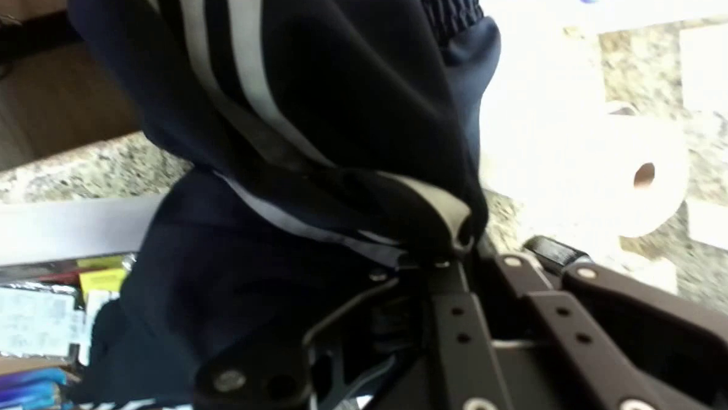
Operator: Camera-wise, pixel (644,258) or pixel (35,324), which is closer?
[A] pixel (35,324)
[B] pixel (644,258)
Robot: A
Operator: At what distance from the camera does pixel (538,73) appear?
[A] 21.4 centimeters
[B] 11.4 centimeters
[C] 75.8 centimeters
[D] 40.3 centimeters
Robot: C
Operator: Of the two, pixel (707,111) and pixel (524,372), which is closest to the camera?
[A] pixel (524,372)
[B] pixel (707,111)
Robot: A
